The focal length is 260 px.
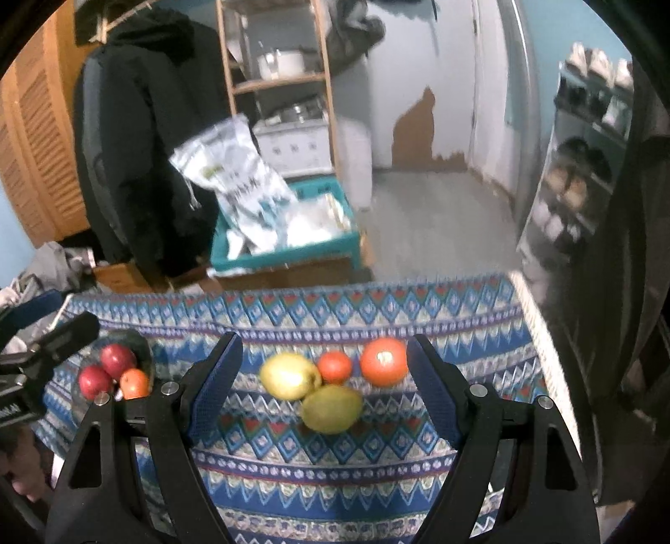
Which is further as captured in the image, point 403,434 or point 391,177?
point 391,177

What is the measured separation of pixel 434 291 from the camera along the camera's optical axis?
15.50 inches

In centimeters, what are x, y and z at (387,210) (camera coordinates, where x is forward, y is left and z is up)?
(125.3, -32.3, 30.6)

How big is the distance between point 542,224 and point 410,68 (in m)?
1.102

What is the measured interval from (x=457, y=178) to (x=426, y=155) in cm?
25.7

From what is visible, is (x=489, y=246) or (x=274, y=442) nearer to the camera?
(x=274, y=442)

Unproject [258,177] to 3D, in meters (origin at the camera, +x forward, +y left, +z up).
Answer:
(0.640, 0.172, 0.249)

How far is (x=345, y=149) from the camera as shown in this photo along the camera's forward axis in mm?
1024

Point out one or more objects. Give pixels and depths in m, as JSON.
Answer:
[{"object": "yellow fruit", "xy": [289, 375], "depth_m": 0.287}, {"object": "small orange fruit", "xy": [334, 367], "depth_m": 0.314}, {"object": "greenish-yellow fruit", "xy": [332, 408], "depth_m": 0.258}, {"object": "dark bowl", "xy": [138, 341], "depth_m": 0.359}]

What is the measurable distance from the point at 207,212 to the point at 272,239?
0.710ft

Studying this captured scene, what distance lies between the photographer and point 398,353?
0.302 metres

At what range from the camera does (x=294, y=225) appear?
0.601 metres

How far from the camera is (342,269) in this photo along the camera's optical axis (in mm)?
625

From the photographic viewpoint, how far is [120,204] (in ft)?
1.624

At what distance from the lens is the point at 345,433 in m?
0.283

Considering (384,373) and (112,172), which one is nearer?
(384,373)

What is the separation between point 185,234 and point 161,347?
42.2 cm

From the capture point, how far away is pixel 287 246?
588 millimetres
